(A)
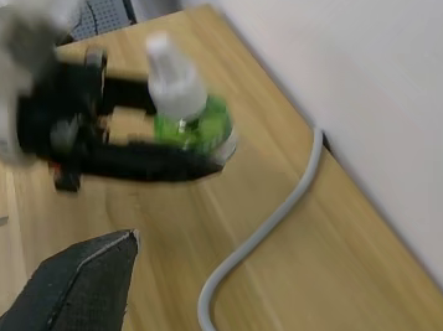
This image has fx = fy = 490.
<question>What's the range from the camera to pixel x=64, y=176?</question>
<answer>Maybe 0.306 metres.</answer>
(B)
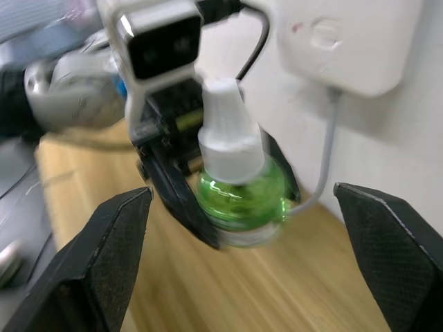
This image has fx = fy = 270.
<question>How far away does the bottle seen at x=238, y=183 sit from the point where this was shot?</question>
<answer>I'd estimate 0.127 metres.</answer>
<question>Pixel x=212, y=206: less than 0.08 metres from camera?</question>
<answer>No</answer>
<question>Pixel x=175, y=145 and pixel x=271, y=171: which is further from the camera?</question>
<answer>Pixel x=175, y=145 is farther.</answer>
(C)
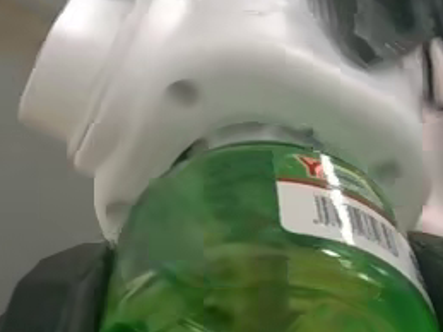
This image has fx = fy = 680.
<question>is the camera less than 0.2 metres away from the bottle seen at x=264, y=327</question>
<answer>Yes</answer>
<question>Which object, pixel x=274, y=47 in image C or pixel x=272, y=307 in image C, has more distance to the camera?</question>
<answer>Pixel x=274, y=47 in image C, by depth.</answer>
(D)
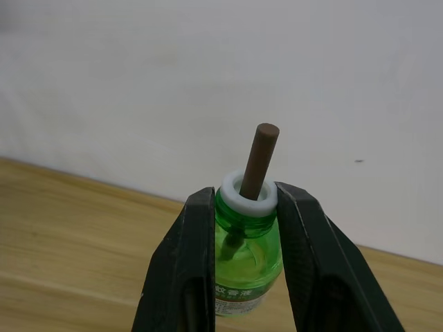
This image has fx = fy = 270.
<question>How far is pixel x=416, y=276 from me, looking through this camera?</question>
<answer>It's 0.263 metres away.</answer>
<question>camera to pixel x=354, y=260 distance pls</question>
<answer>About 0.063 metres.</answer>
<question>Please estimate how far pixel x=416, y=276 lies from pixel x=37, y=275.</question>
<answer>Just about 0.335 metres.</answer>
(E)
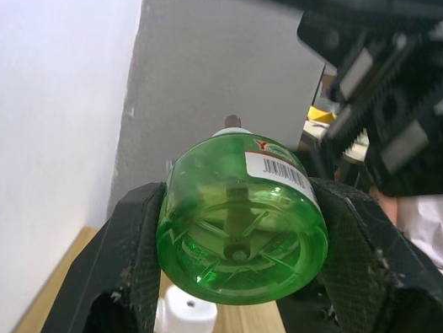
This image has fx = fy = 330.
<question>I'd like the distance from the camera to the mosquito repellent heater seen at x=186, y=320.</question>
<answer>Looks like 0.336 metres.</answer>
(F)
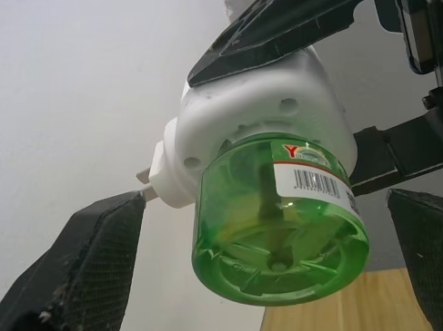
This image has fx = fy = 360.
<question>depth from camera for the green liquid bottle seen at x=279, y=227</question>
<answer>About 0.085 metres.</answer>
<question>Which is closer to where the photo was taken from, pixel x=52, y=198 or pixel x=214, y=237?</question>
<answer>Pixel x=214, y=237 is nearer the lens.</answer>
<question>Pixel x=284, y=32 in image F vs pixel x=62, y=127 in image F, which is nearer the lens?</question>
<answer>It looks like pixel x=284, y=32 in image F is nearer.</answer>
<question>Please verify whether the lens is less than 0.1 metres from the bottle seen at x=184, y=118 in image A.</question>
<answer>No</answer>
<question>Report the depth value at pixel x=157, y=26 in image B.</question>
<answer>Its depth is about 0.129 metres.</answer>
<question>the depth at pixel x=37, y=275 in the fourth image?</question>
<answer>It's about 0.196 metres away.</answer>
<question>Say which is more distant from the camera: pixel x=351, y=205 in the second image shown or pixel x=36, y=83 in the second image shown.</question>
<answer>That would be pixel x=36, y=83 in the second image shown.</answer>
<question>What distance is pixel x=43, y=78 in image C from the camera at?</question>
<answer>Maybe 0.109 metres.</answer>
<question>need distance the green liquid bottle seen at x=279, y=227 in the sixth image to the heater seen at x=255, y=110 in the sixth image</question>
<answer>The distance is about 0.035 metres.</answer>
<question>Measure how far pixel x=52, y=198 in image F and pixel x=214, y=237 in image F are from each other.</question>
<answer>I get 0.163 metres.</answer>
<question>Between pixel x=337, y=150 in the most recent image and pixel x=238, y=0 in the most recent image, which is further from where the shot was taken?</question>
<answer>Pixel x=238, y=0 in the most recent image is farther.</answer>
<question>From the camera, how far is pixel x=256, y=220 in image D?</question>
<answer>That's 0.090 metres.</answer>
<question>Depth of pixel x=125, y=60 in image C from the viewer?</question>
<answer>Approximately 0.107 metres.</answer>
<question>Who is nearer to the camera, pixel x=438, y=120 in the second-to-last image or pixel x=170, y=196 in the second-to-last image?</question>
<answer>Pixel x=170, y=196 in the second-to-last image is nearer.</answer>
